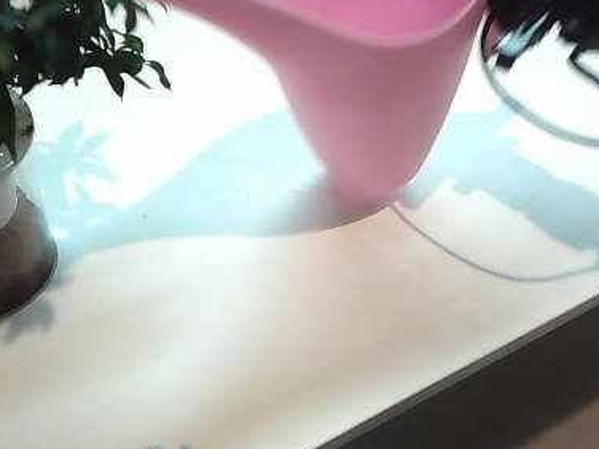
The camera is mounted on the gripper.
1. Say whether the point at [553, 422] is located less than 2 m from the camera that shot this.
yes
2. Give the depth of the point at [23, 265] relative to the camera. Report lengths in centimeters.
49.9 cm
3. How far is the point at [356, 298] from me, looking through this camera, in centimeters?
55.3 cm
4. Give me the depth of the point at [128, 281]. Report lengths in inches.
21.2 in
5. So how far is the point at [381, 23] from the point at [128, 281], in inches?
10.4 in
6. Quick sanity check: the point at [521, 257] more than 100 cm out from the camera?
no
